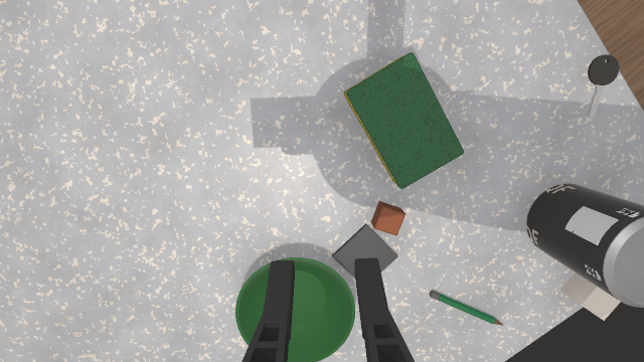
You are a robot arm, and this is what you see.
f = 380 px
The camera is separated from the tile at [364, 248] by 37.7 cm.
The distance from the camera to the can at [593, 237] is 29.4 cm.
The distance between the lens and the point at [261, 196] is 36.8 cm.
The tile at [364, 248] and the key at [601, 77] sit about 27.2 cm from each other.
The range from the camera to the bowl at [312, 309] is 39.1 cm.
The estimated depth of the key at [601, 77] from the camera is 35.4 cm.
